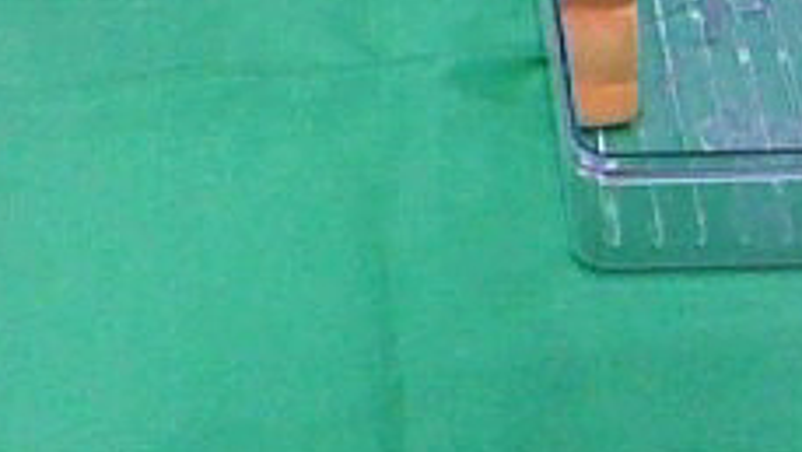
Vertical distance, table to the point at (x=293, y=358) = 0.000m
